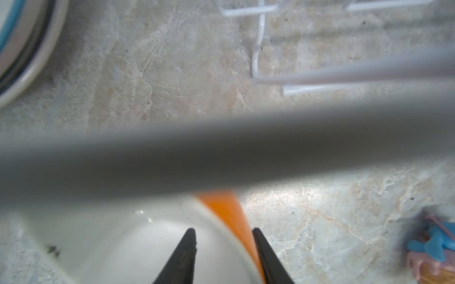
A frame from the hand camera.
| end effector lateral offset to the dish rack near (383,66) | 0.12 metres right. |
| end effector to the dish rack near (383,66) axial | 0.07 metres. |
| EE vertical move in image to aim at the dish rack near (383,66) | Up. |
